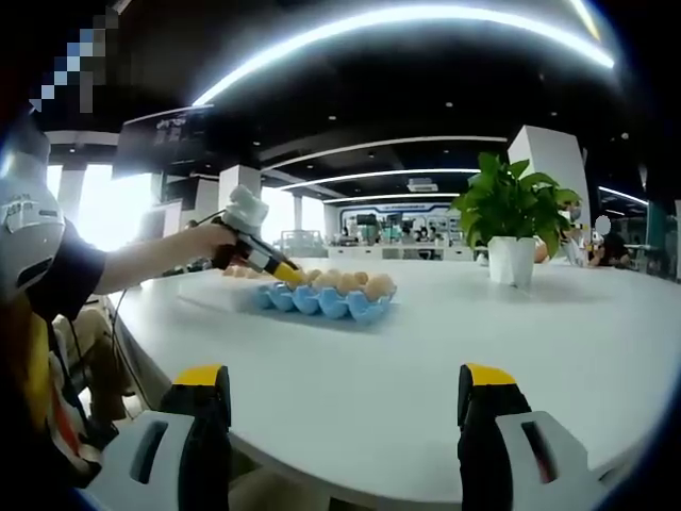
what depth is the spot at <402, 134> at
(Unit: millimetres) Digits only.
3267
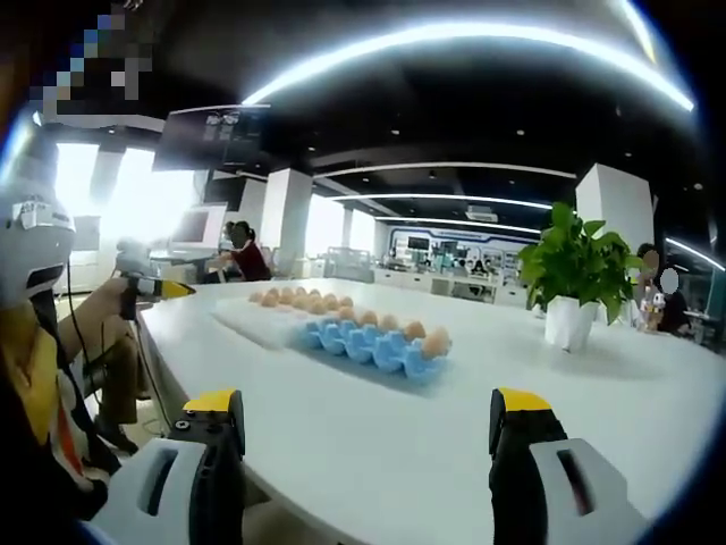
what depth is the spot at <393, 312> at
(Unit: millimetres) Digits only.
728
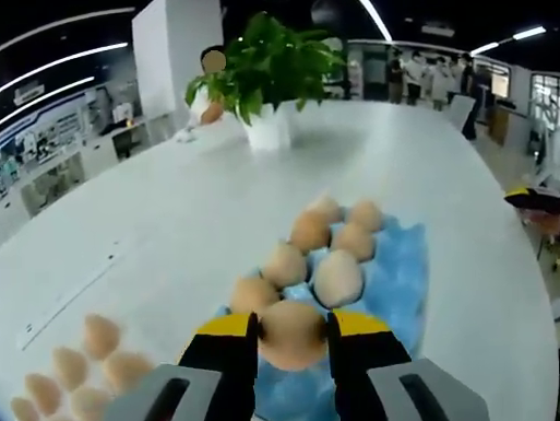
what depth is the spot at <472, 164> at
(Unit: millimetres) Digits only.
440
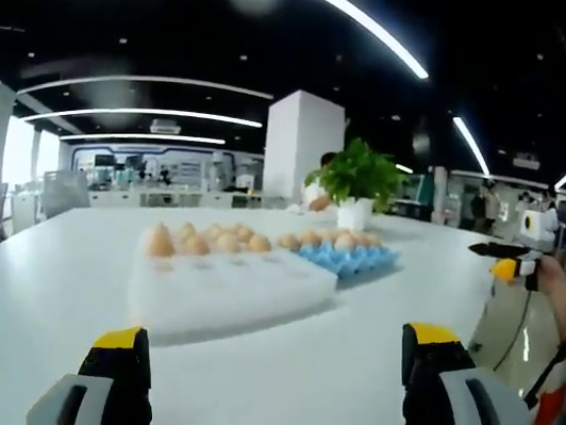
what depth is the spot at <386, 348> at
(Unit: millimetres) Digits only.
174
